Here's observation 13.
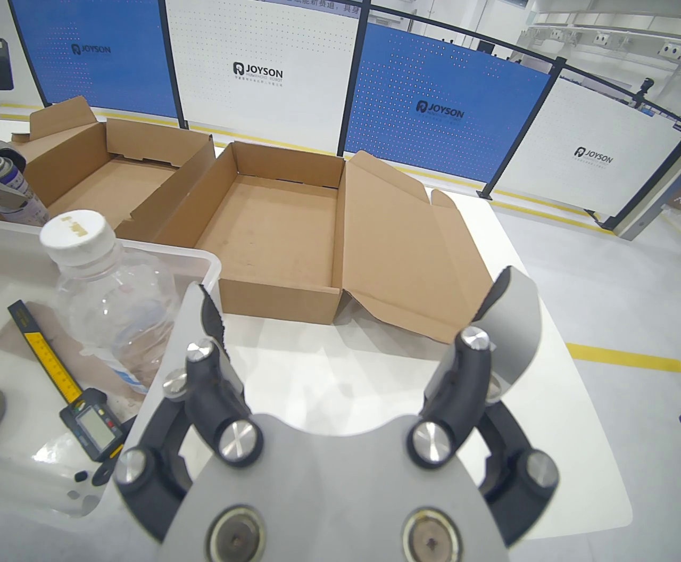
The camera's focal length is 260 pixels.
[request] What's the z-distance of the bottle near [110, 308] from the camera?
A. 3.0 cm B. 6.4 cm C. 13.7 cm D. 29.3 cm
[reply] C.
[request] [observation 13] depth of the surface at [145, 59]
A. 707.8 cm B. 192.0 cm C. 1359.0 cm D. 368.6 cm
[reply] B.
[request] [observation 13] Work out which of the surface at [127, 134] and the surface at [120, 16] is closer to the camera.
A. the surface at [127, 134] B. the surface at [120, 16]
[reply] A.
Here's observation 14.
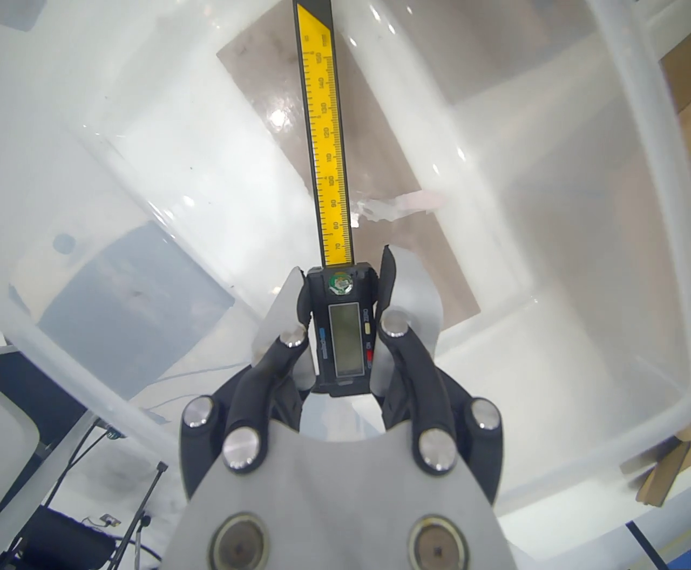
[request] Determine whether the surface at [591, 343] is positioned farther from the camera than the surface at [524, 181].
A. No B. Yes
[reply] B.
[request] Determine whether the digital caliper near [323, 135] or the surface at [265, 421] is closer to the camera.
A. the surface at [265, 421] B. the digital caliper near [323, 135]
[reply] A.
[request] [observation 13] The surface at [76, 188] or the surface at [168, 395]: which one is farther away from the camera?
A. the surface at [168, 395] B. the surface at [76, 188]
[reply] B.
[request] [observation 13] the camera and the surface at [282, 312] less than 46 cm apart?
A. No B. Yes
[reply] B.
